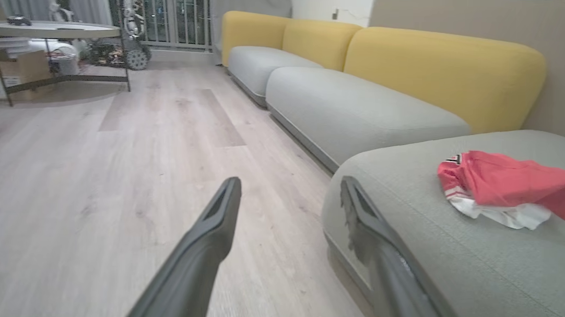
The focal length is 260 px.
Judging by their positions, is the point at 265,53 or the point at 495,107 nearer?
the point at 495,107

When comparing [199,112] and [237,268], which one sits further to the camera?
[199,112]

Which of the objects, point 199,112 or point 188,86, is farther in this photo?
point 188,86

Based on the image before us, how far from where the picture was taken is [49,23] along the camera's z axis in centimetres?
174.8

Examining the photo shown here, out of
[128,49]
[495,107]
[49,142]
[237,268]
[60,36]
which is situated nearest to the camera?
[237,268]

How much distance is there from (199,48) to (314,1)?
1672 mm

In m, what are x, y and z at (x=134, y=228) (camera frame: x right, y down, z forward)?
(-0.456, 0.215, 0.814)

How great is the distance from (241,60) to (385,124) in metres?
1.720

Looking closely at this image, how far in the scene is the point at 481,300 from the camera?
0.355 m

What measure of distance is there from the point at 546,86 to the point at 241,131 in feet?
4.992

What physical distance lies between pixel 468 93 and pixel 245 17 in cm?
229.7

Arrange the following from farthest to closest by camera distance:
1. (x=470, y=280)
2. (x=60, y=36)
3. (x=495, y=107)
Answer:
(x=60, y=36) > (x=495, y=107) > (x=470, y=280)

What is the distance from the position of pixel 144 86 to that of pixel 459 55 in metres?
2.247

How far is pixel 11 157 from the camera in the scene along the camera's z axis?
3.567 feet

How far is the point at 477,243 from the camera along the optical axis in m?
0.394

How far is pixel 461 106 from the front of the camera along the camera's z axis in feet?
3.679

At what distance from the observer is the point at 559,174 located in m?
0.370

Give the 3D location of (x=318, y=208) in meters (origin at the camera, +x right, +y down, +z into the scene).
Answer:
(0.137, 0.190, 0.971)

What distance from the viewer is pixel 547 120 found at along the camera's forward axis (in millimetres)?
1023

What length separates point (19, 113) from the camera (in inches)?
57.88

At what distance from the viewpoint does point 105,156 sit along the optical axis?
3.823 ft

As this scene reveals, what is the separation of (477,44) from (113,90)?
2.382 m

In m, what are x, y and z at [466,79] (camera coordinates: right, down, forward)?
(0.835, -0.360, 1.093)
